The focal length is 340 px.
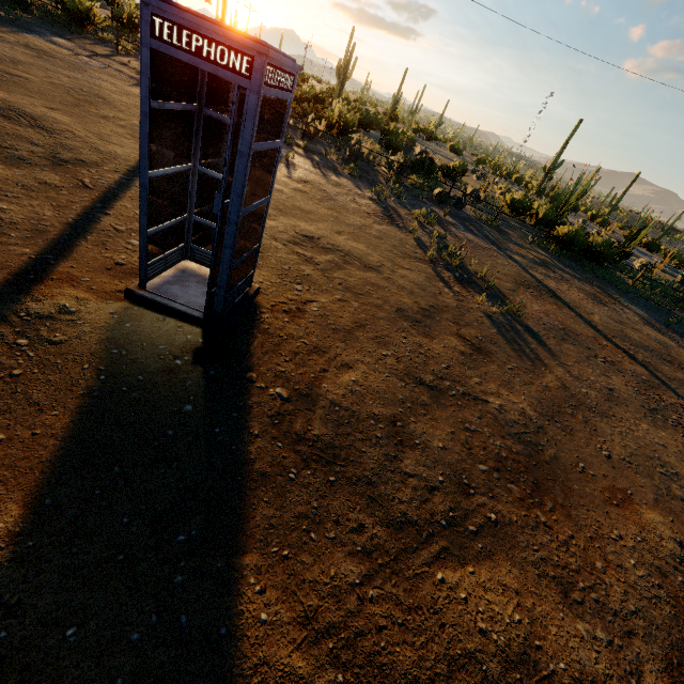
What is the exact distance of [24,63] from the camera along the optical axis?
9.81m

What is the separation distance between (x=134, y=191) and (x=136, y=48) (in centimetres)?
2106

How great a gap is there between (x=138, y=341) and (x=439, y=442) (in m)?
3.40

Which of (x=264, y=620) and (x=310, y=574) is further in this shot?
(x=310, y=574)

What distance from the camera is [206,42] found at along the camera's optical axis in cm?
261

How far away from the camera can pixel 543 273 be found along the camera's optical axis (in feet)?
42.1

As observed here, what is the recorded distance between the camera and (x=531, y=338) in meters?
7.34

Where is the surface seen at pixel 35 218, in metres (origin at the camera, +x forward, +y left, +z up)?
(4.52, 4.04, 1.63)

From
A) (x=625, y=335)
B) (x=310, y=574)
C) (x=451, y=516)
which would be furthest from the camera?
(x=625, y=335)

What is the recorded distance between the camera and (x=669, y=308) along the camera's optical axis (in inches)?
663

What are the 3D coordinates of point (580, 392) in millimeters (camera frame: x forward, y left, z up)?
(6078, -4245, -902)

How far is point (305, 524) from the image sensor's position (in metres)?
2.66

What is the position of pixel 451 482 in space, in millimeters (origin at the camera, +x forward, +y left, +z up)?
(3473, -1112, -1427)

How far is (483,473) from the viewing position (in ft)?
12.2

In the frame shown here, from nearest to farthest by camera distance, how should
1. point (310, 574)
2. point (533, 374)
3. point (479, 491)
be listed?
point (310, 574) < point (479, 491) < point (533, 374)

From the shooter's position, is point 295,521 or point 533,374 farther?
point 533,374

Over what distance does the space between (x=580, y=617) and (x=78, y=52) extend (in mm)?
21713

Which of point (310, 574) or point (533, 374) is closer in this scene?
point (310, 574)

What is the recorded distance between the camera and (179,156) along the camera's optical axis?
370 cm

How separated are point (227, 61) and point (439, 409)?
13.4ft

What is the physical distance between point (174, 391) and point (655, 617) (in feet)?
15.7

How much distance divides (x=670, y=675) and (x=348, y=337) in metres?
4.28

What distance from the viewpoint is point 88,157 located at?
21.4 ft
